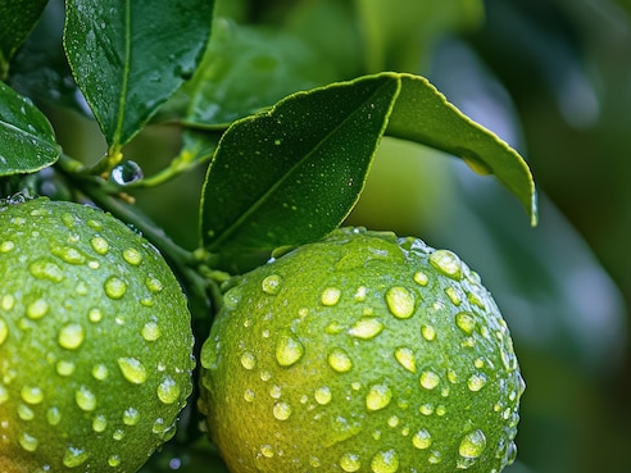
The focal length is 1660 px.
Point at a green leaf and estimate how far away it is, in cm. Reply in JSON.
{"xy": [334, 158], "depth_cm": 24.3}
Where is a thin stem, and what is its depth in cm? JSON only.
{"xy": [153, 235], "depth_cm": 26.2}
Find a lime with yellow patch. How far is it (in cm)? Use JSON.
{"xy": [364, 390], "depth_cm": 23.0}
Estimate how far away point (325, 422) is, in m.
0.231
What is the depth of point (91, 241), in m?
0.232
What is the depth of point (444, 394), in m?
0.231
